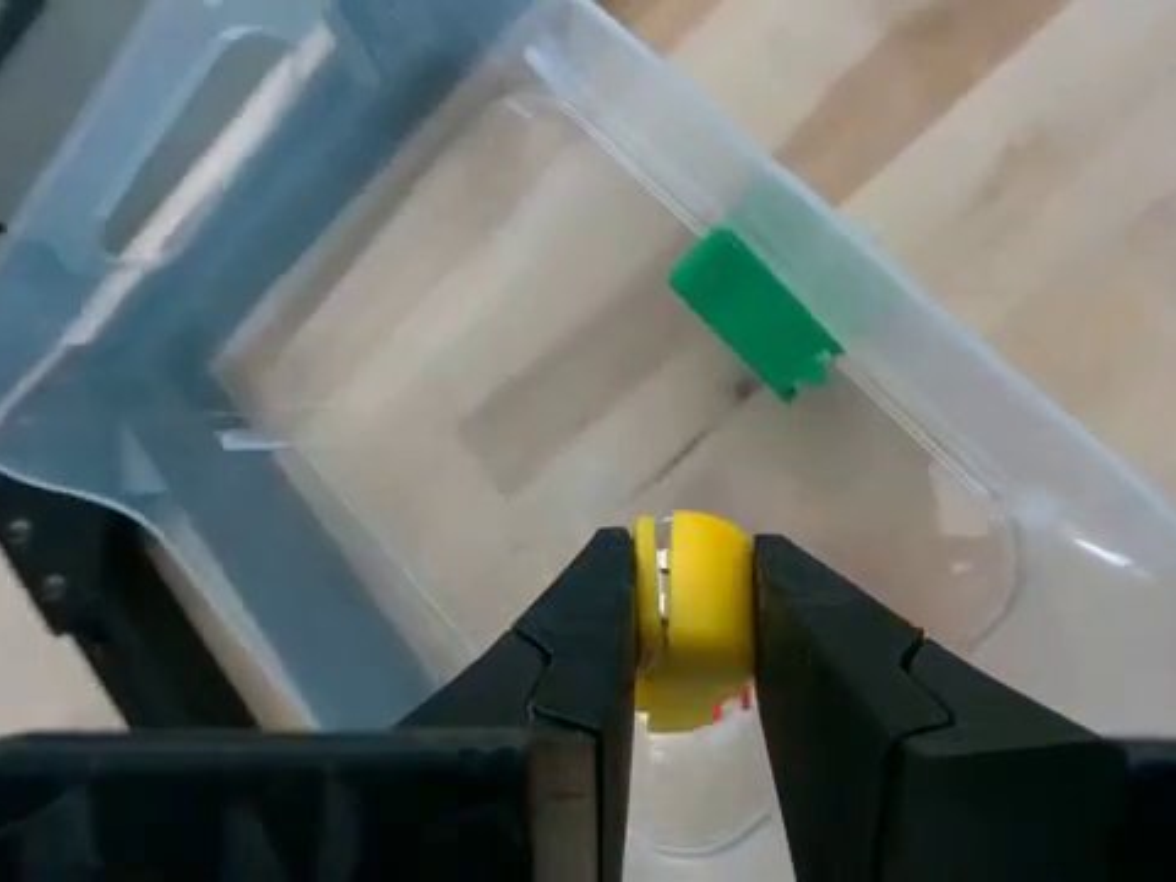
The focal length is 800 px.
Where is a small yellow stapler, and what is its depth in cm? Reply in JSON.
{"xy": [687, 611], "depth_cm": 9.2}
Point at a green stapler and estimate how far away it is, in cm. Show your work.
Location: (755, 312)
Edge pixels: (691, 248), (819, 381)
Span in pixels = √((819 − 691)² + (381 − 248)²) = 185 px
Actual span ≈ 3.8 cm
Distance = focal length × actual span / span in pixels = 800 × 3.8 / 185 = 16.4 cm
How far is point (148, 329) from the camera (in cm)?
20.7
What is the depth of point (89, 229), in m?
0.165
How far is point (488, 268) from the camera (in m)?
0.208
